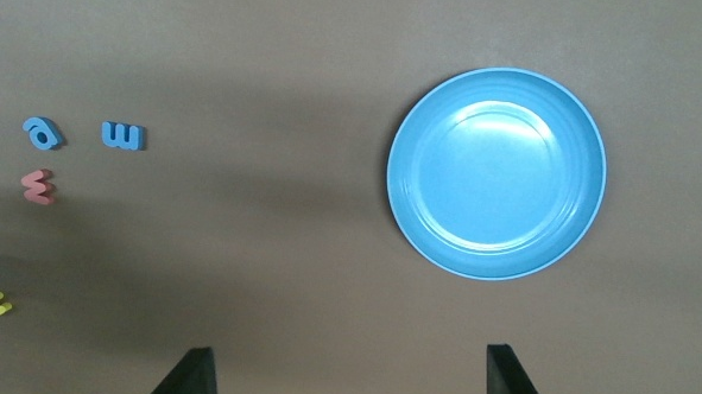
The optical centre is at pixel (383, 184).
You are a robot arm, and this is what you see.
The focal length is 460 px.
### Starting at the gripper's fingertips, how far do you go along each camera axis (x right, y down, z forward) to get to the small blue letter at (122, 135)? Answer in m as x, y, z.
(-0.241, -0.107, 0.279)

